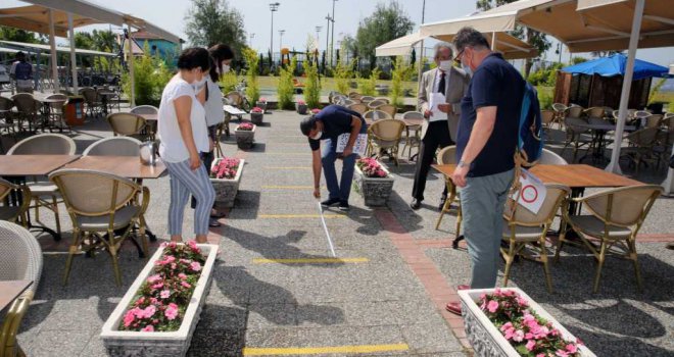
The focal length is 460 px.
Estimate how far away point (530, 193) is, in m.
3.012
